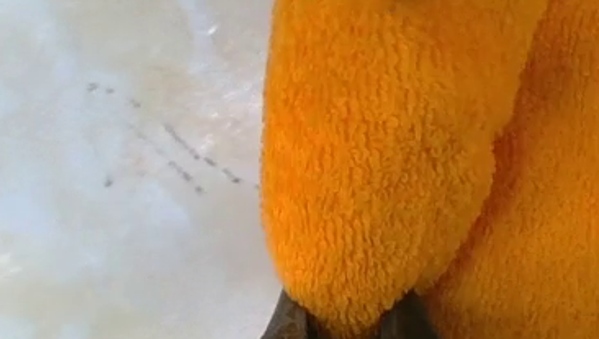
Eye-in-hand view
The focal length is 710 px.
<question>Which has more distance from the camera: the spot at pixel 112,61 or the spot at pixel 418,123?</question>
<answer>the spot at pixel 112,61</answer>
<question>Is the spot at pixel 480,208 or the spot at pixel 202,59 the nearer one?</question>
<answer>the spot at pixel 480,208</answer>
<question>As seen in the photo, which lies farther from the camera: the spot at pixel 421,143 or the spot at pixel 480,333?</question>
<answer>the spot at pixel 480,333</answer>
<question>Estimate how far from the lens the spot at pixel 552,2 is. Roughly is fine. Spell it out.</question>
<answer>thirteen centimetres</answer>
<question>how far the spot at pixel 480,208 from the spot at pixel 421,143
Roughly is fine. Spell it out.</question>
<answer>two centimetres</answer>
